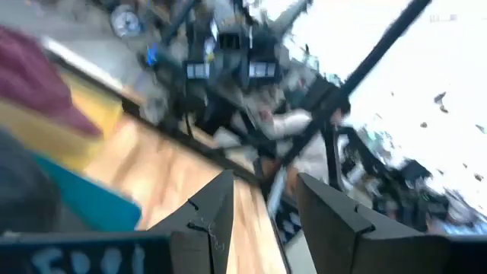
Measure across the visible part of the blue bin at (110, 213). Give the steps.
Physical span ≈ 4.6 cm
Opposite edges: (74, 212), (90, 181)
Apparent span = √((90 − 74)² + (212 − 181)²) = 35 px
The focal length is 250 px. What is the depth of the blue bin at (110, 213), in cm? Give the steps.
Depth = focal length × physical span / apparent span = 250 × 4.6 / 35 = 32.9 cm
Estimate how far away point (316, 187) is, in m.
0.089
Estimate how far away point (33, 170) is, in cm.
22.3
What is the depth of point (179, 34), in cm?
100.3
